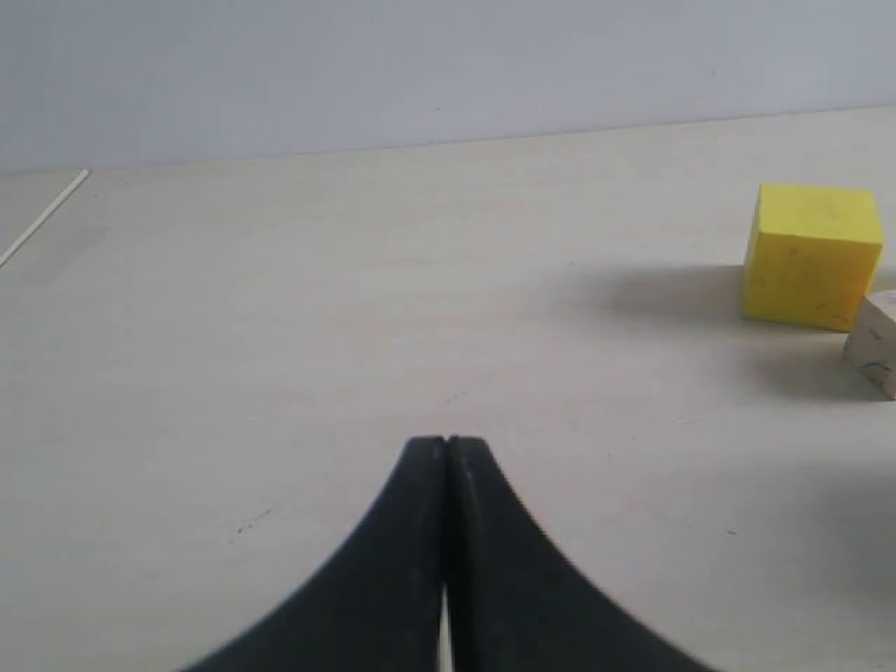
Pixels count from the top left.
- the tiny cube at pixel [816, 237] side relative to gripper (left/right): Right
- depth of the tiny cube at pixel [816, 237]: 0.368 metres
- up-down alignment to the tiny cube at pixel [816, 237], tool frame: Down by 0.024 metres
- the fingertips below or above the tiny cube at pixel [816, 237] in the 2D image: Below
